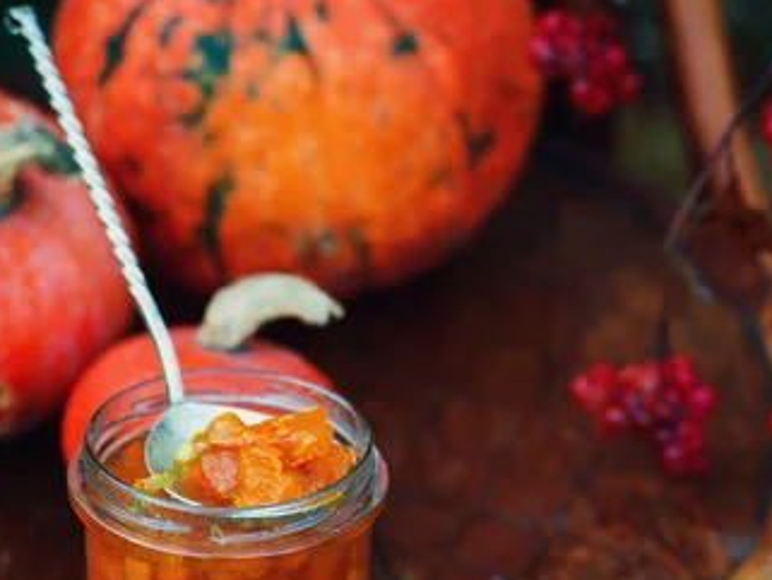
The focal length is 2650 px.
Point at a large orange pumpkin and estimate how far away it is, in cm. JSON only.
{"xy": [299, 68], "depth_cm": 85.3}
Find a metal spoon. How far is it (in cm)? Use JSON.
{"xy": [126, 256], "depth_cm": 71.3}
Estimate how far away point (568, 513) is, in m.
0.81
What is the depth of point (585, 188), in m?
1.03
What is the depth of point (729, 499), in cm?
82.5
